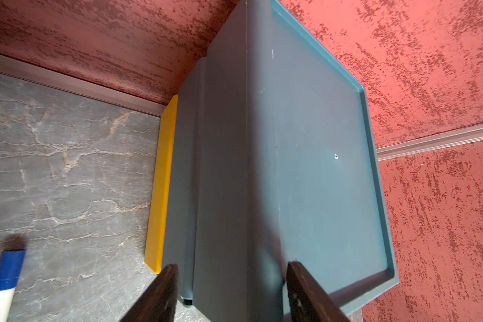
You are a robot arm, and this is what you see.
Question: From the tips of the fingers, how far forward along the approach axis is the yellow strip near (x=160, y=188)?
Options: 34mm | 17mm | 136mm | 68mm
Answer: 136mm

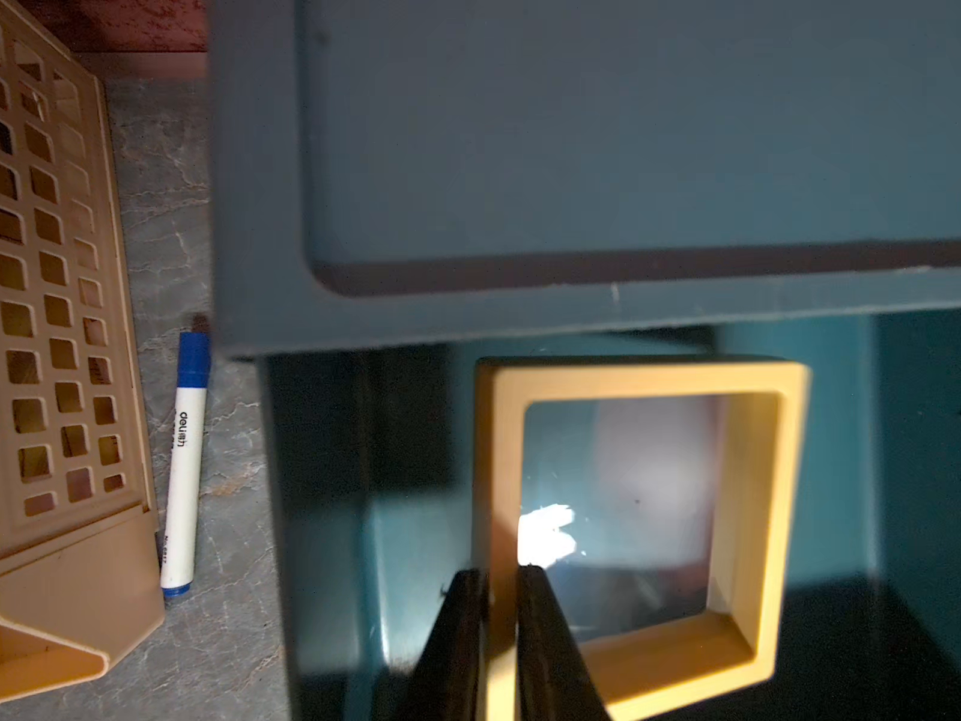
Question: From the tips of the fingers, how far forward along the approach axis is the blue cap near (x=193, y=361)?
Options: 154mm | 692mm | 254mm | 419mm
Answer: 154mm

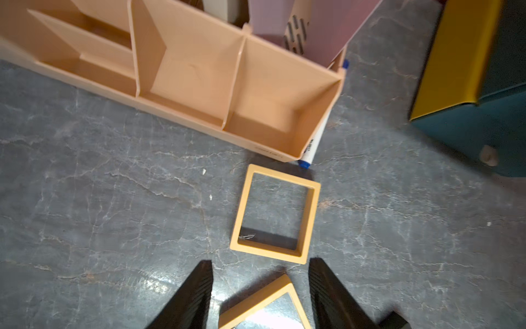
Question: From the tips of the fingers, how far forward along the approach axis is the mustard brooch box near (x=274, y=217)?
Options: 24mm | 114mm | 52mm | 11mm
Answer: 114mm

